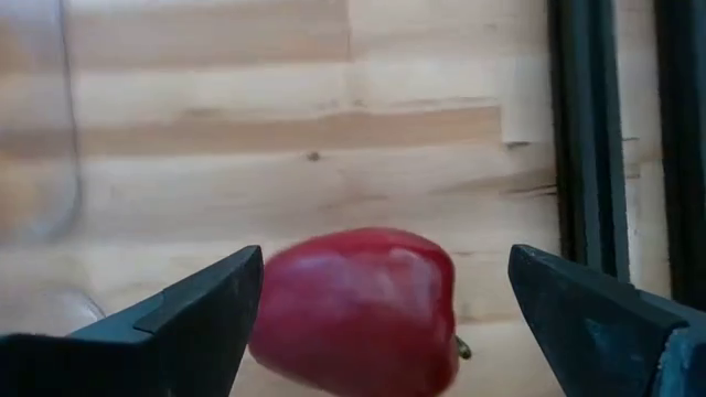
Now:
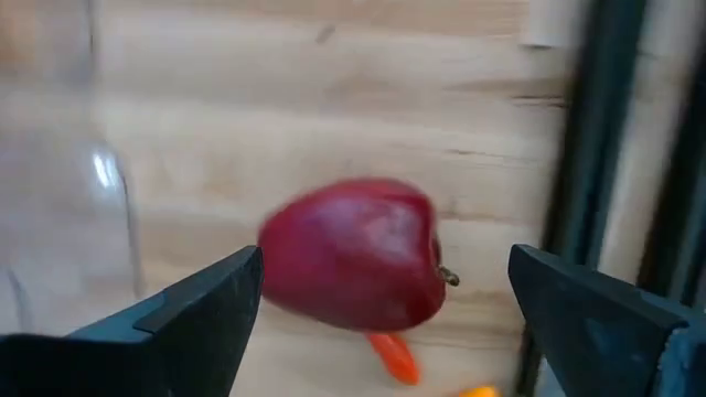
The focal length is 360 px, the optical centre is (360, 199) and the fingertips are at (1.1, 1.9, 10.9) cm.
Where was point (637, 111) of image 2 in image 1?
[626, 190]
